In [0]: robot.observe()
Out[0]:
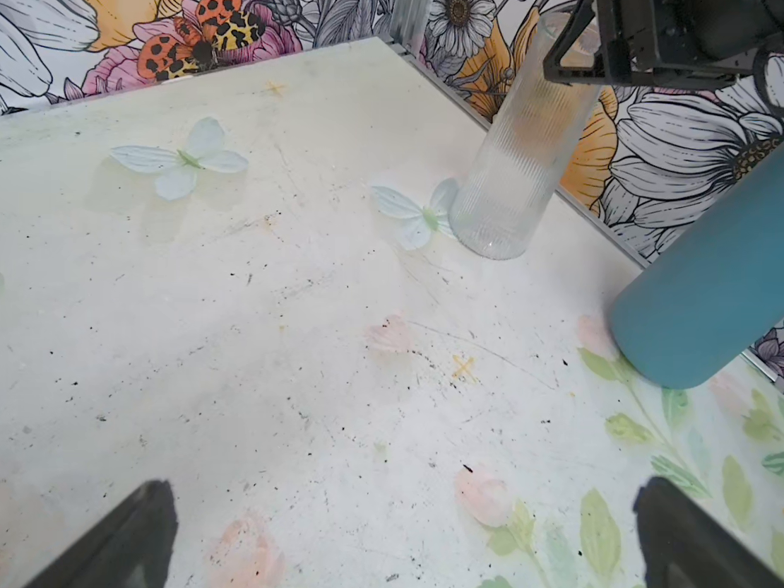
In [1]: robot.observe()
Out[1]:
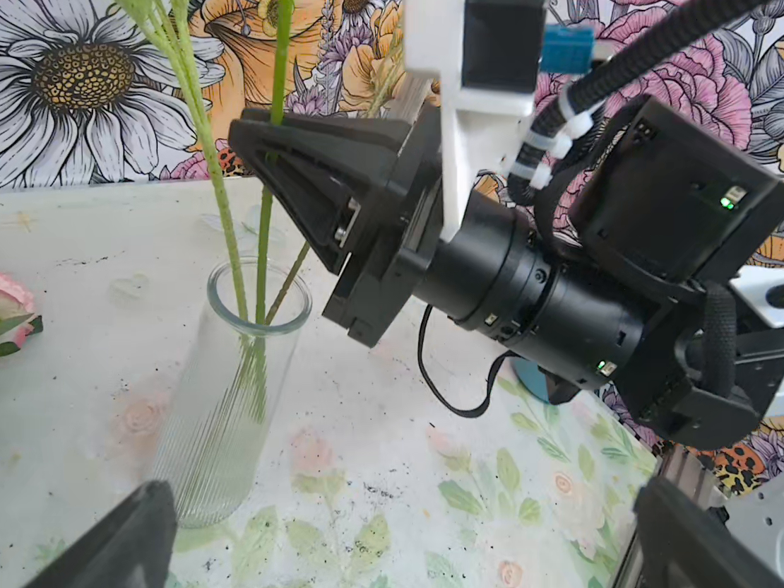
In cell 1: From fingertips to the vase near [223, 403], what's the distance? 25.8 cm.
